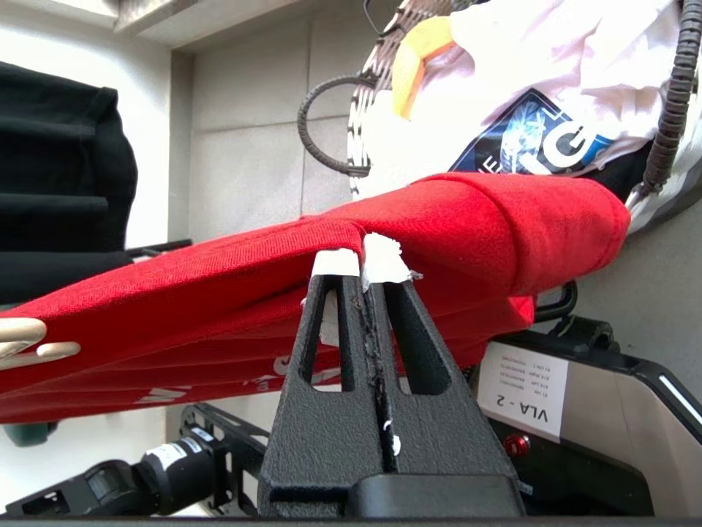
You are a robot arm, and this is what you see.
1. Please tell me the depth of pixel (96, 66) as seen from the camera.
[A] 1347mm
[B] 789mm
A
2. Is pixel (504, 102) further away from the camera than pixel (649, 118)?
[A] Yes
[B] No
A
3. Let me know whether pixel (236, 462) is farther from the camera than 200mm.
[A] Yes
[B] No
A
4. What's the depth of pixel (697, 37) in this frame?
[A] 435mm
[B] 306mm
B
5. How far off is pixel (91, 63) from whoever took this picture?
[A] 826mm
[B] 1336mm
B
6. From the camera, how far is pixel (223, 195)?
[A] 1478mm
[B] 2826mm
A
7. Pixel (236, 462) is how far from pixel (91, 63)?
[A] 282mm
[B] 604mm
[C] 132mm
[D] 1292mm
D
